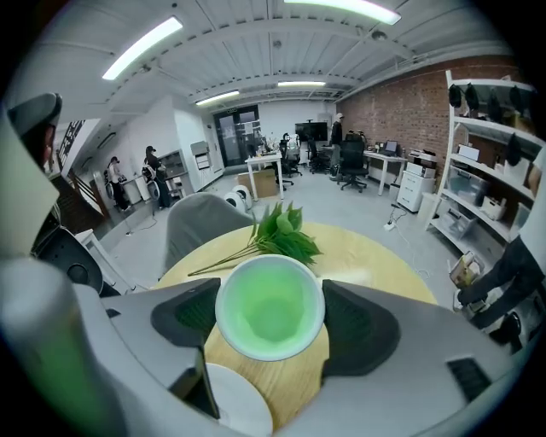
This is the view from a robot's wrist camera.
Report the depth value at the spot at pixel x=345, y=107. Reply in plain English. The depth of the spot at pixel x=345, y=107 is 333 centimeters.
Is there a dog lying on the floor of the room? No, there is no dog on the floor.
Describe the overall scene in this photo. A gripper is holding a container over a round wooden table in a large, bright workspace. Behind it are desks, office chairs and several people, with a brick wall and white shelving on the right. Long lights hang from the white ceiling.
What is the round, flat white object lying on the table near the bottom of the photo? It is a white plate.
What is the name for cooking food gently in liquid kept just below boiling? Simmering
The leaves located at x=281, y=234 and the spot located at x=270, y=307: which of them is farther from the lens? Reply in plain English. When the leaves located at x=281, y=234 and the spot located at x=270, y=307 are compared by camera distance, the farther is the leaves.
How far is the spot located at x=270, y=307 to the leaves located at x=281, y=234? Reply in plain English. Straight-line distance, the spot located at x=270, y=307 to the leaves located at x=281, y=234: 16 centimeters.
